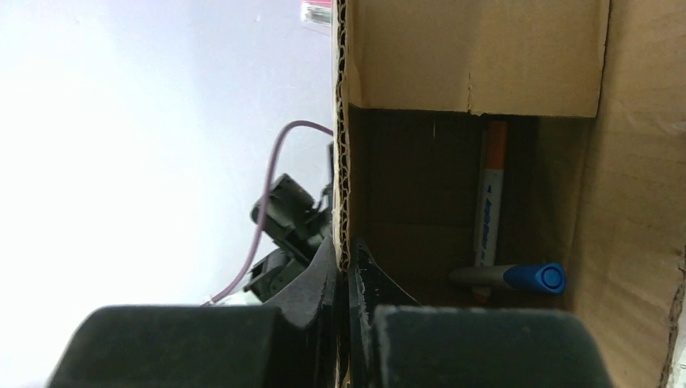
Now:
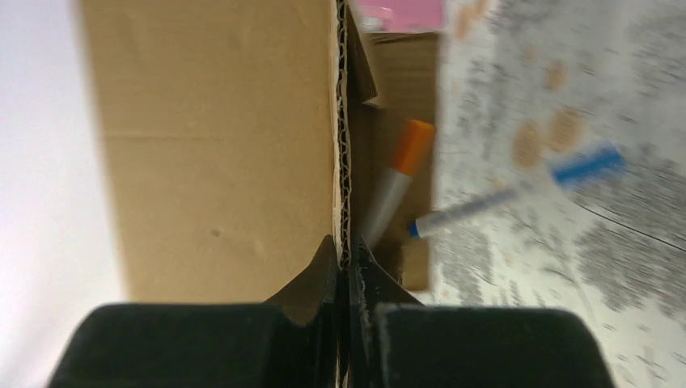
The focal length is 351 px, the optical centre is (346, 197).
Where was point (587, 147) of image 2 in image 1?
hidden
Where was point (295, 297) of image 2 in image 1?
on the gripper
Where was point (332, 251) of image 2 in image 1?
on the gripper
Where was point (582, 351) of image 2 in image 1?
on the gripper
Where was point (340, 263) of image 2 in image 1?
on the gripper
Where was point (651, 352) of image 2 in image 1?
out of view
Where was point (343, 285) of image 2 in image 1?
on the gripper
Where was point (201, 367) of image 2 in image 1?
on the gripper
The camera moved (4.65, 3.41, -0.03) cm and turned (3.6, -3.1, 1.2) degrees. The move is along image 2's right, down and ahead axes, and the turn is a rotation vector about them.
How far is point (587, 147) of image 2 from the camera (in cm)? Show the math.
In image 1: hidden, so can't triangulate
Estimated depth ≈ 20.6 cm
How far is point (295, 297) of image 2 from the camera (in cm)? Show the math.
In image 1: it moves with the camera, so can't triangulate
Estimated depth ≈ 8.3 cm
